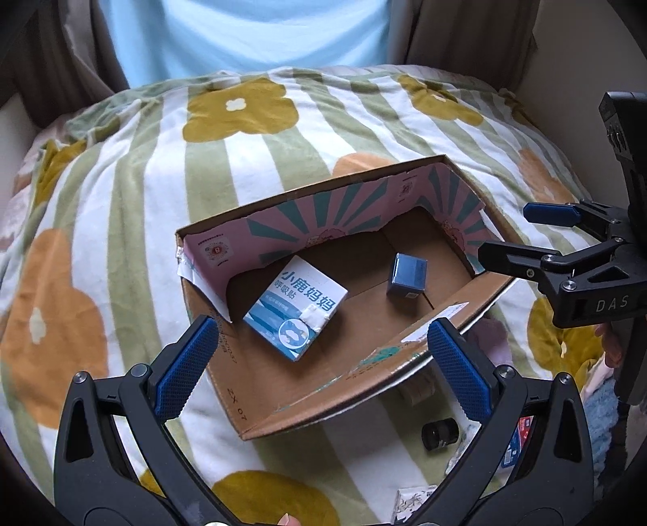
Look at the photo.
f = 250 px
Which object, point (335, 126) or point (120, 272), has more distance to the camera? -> Point (335, 126).
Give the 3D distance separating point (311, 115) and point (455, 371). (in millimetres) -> 502 millimeters.
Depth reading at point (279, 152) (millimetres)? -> 370 millimeters.
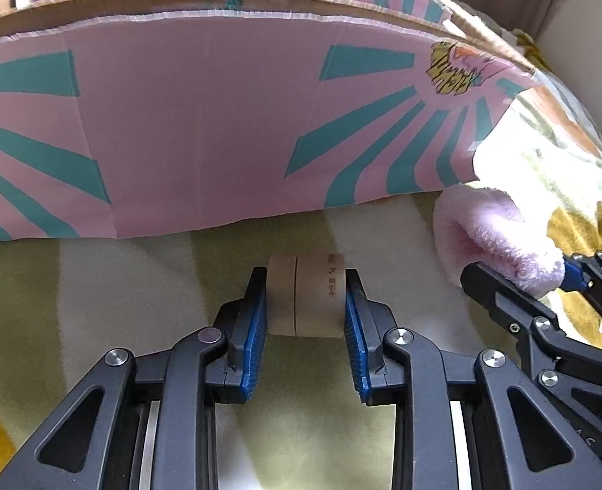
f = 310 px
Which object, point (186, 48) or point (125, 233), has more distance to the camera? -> Point (125, 233).
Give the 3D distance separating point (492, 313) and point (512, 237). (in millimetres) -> 36 millimeters.
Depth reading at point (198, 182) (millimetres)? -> 115 millimeters.
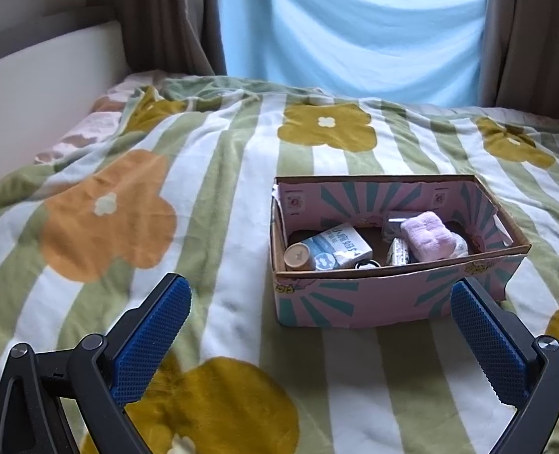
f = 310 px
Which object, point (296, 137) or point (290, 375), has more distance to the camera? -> Point (296, 137).
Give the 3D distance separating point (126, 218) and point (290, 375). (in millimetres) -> 341 millimeters.
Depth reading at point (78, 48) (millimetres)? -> 652 millimeters.
